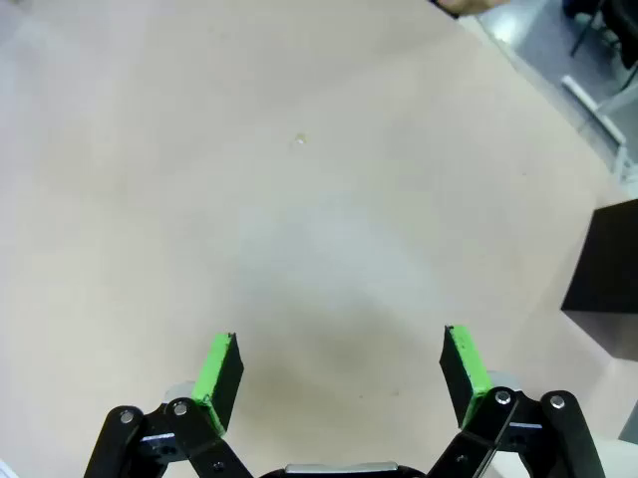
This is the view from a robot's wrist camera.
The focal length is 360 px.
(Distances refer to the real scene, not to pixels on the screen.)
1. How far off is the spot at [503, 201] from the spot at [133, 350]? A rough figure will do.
Around 31 cm.
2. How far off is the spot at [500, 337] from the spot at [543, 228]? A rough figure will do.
Around 10 cm.
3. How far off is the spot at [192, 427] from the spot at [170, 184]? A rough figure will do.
Around 20 cm.
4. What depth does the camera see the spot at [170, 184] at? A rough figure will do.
Its depth is about 24 cm.
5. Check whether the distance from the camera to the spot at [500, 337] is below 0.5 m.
Yes.
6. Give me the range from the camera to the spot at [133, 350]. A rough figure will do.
Its depth is about 23 cm.
